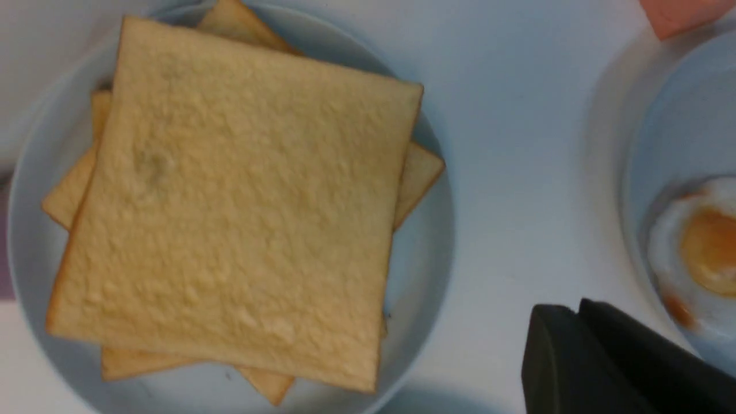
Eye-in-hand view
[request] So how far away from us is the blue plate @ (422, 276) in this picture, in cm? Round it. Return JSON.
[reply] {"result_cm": 24}
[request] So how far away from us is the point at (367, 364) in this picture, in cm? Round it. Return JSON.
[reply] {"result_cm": 19}
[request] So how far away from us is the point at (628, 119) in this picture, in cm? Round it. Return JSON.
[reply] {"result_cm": 26}
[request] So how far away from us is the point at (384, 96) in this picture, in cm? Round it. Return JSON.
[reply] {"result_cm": 20}
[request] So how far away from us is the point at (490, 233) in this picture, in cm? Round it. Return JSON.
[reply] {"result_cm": 25}
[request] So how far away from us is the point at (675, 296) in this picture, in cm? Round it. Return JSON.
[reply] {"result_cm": 24}
